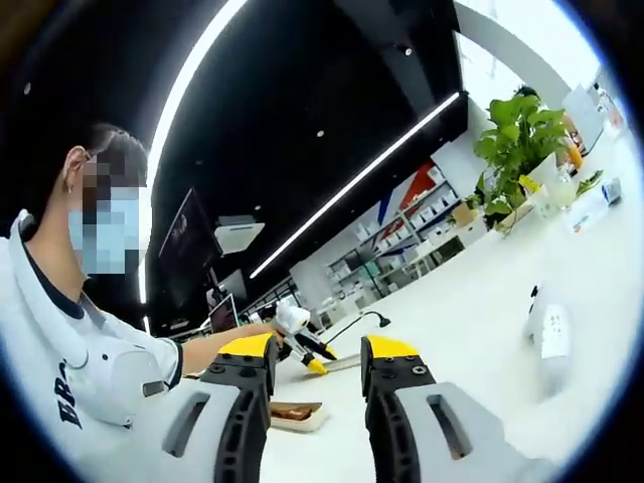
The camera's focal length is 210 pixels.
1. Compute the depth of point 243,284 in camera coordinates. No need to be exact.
~7 feet
